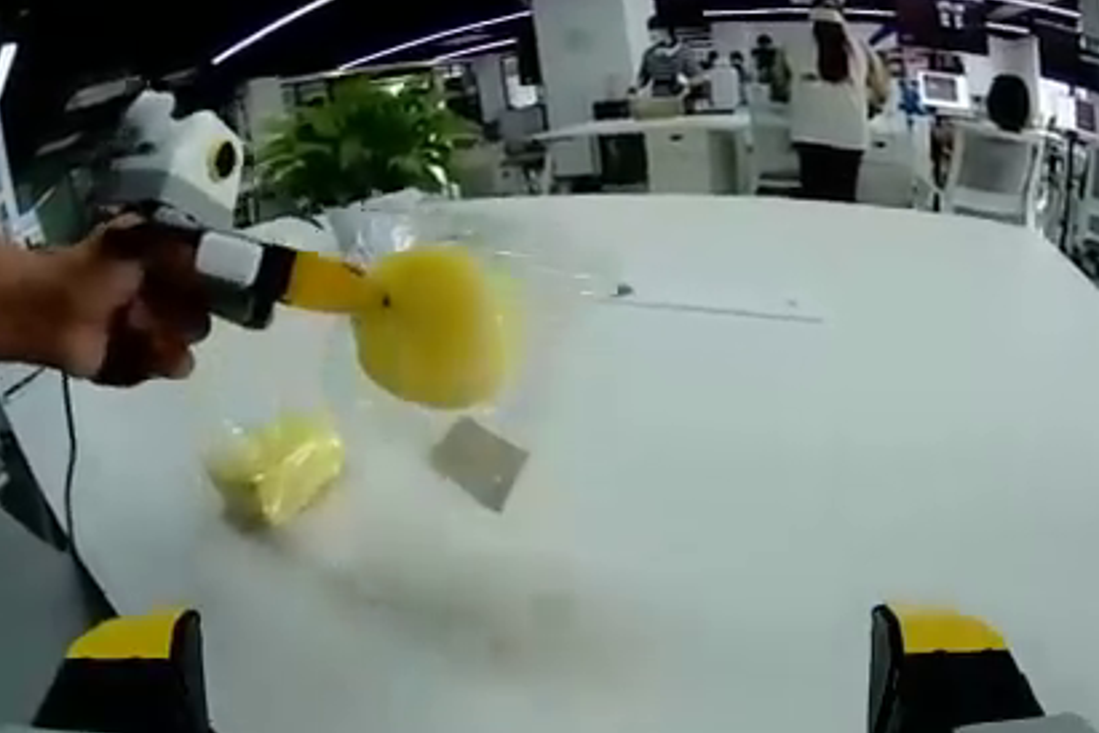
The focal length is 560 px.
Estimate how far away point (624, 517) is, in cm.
33.2
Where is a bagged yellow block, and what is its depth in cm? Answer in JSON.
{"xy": [274, 466], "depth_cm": 36.1}
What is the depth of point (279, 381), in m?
0.589
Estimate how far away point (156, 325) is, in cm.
26.4
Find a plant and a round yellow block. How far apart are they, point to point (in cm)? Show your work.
Plant: at (367, 140), depth ≈ 78.9 cm
Round yellow block: at (439, 341), depth ≈ 25.1 cm
Gap in the image plane ≈ 40.2 cm
Depth gap = 78.9 - 25.1 = 53.8 cm
Straight-line distance = sqrt(gap in the image plane^2 + depth gap^2) = sqrt(40.2^2 + 53.8^2) = 67.2 cm
